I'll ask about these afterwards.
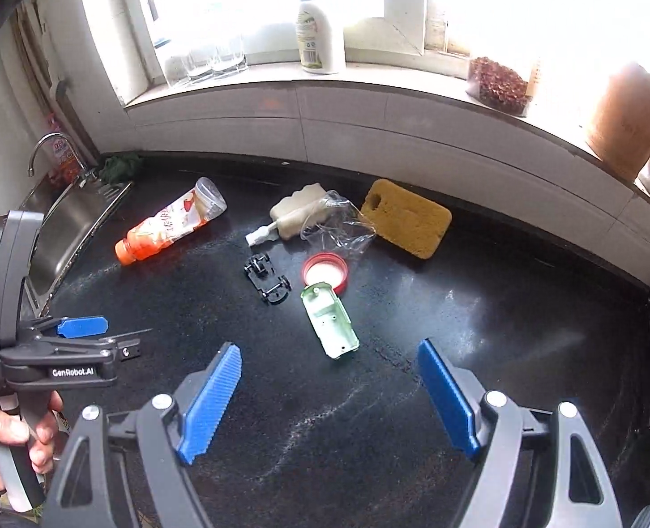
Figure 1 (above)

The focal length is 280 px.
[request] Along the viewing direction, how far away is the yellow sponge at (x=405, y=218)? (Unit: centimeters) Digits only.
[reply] 31.0
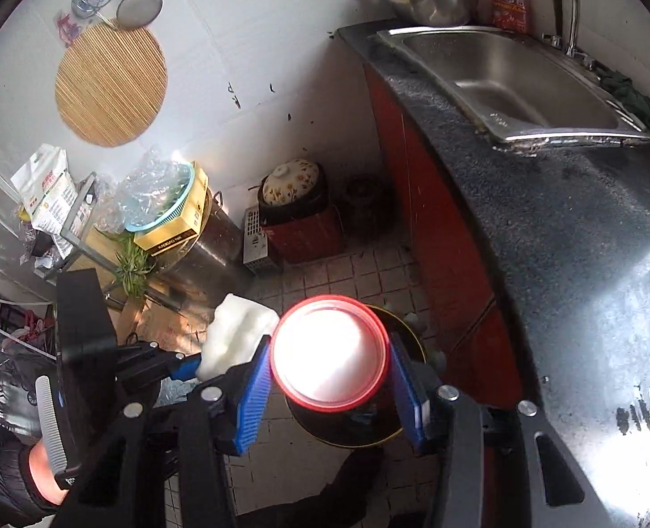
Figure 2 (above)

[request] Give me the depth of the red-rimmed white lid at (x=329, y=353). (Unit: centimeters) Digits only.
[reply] 11.6
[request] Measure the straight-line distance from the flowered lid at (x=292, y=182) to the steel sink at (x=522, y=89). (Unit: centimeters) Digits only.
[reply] 76.3
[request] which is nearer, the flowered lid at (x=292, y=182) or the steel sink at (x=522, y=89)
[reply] steel sink
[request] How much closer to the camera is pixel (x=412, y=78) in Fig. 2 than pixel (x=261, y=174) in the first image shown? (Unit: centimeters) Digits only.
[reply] 10.9
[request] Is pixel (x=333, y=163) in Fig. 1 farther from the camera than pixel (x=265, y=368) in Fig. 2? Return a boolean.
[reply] true
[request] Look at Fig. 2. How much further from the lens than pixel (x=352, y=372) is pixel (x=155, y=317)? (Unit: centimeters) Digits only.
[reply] 92.7
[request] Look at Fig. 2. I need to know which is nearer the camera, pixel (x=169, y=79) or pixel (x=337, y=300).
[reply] pixel (x=337, y=300)
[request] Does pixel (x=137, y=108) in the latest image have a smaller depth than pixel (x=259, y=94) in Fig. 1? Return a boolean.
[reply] false
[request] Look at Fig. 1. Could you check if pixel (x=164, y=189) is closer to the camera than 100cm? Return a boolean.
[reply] true
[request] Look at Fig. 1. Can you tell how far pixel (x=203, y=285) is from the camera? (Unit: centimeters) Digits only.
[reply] 33.5
